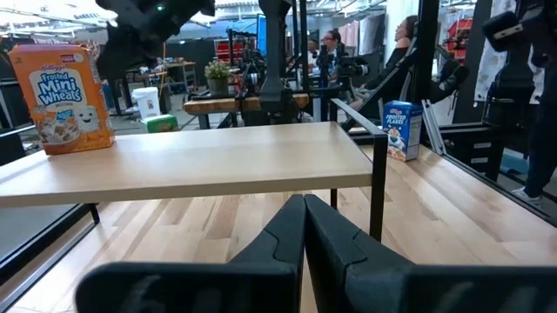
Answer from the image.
Q: how long the orange box is?
(A) 23.7 centimetres
(B) 12.7 centimetres
(C) 44.0 centimetres
(D) 81.8 centimetres
A: B
Q: Let me know the depth of the orange box.
(A) 21.7 centimetres
(B) 47.5 centimetres
(C) 32.1 centimetres
(D) 70.2 centimetres
A: C
